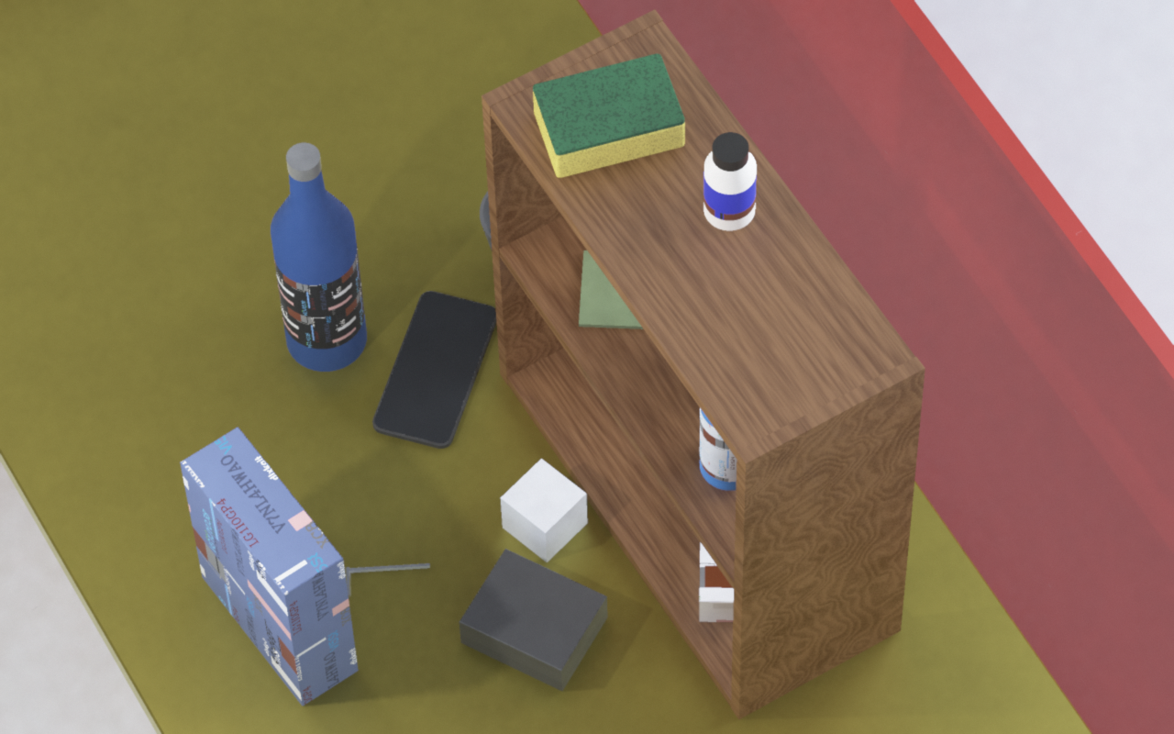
distance from the sponge seen at (608, 115) to the cube seen at (544, 510) is roughly 46 centimetres
The photo places the phone seen at (435, 370) at a depth of 407 centimetres.
Measured point to point, the spot at (564, 99) and the phone seen at (435, 370) are 50 centimetres apart.
Looking through the camera, the bottle seen at (317, 269) is about 393 centimetres away.
The z-distance from the camera to the spot at (526, 332) is 402 centimetres.
The camera is separated from the sponge seen at (608, 115) by 363 centimetres.
From the spot at (637, 298) to the bottle seen at (317, 269) it is 45 centimetres.
